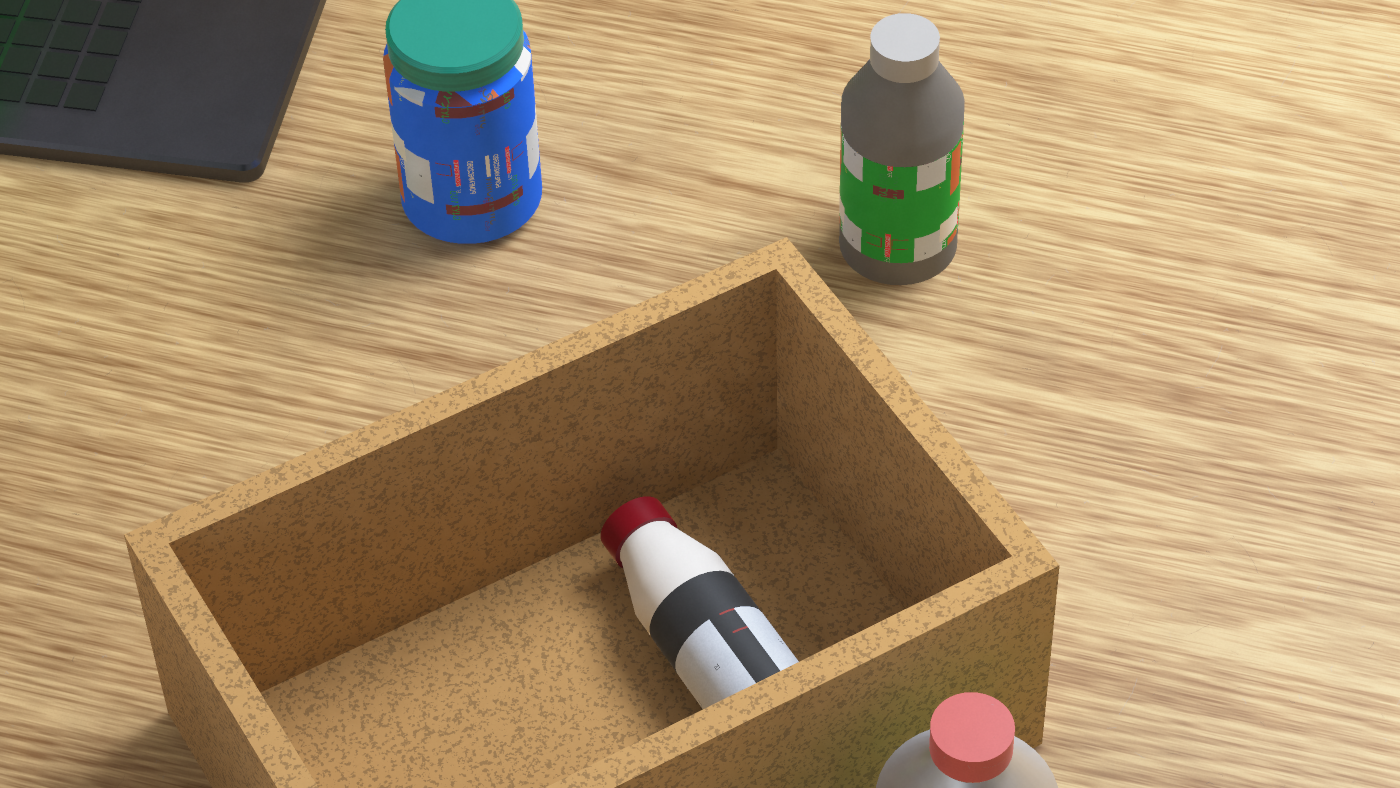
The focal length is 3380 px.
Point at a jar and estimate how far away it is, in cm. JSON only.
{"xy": [463, 117], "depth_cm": 149.4}
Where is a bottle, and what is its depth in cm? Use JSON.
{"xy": [901, 156], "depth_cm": 147.8}
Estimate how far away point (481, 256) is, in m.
1.559
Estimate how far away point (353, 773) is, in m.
1.372
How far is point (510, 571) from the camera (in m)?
1.434
